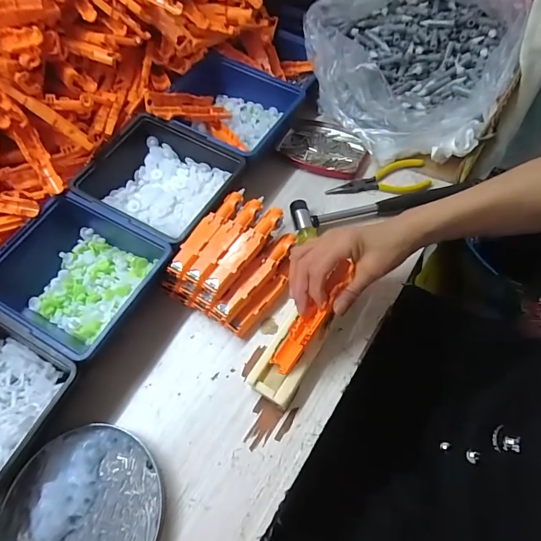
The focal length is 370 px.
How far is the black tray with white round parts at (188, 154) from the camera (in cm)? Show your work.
Opposite edges: (102, 146), (216, 208)
Real size across the view ≈ 16.0 cm
Size in the image = √((216 − 102)² + (208 − 146)²) = 130 px
Distance = focal length × real size ÷ size in the image = 370 × 16.0 ÷ 130 = 45.5 cm
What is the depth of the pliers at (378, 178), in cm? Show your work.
Opposite edges: (325, 193), (431, 181)
Real size across the view ≈ 13.5 cm
Size in the image = √((431 − 325)² + (193 − 181)²) = 107 px
Distance = focal length × real size ÷ size in the image = 370 × 13.5 ÷ 107 = 46.7 cm
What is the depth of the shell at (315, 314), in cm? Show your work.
Opposite edges: (352, 262), (276, 370)
Real size across the view ≈ 12.4 cm
Size in the image = √((352 − 276)² + (370 − 262)²) = 132 px
Distance = focal length × real size ÷ size in the image = 370 × 12.4 ÷ 132 = 34.8 cm
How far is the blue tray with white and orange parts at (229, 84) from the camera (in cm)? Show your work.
Opposite edges: (178, 78), (285, 131)
Real size across the view ≈ 16.5 cm
Size in the image = √((285 − 178)² + (131 − 78)²) = 119 px
Distance = focal length × real size ÷ size in the image = 370 × 16.5 ÷ 119 = 51.3 cm
